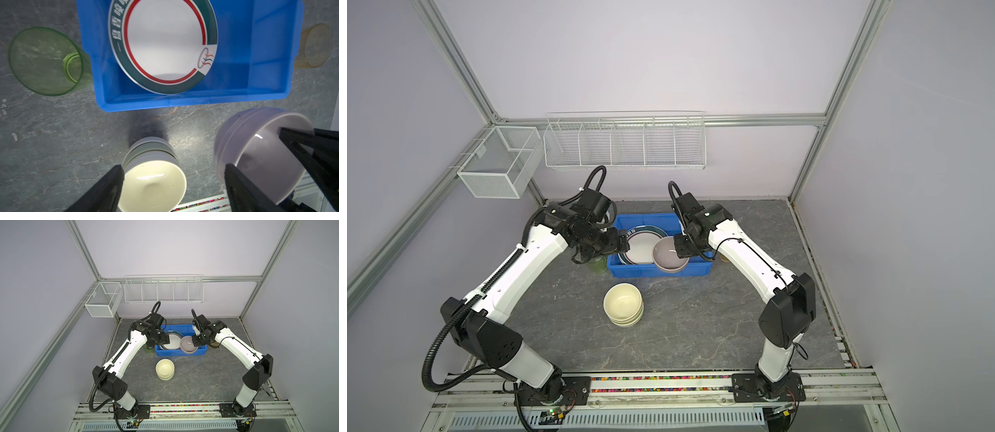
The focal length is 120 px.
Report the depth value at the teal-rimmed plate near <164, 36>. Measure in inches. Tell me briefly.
That's 9.2 inches.

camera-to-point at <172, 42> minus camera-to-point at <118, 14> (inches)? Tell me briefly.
1.5 inches farther.

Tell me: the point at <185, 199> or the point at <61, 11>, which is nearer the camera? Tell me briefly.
The point at <61, 11> sits closer.

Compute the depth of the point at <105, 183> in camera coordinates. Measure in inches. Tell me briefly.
About 2.9 inches from the camera.

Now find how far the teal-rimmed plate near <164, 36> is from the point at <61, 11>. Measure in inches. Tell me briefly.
Around 7.9 inches, point to point.

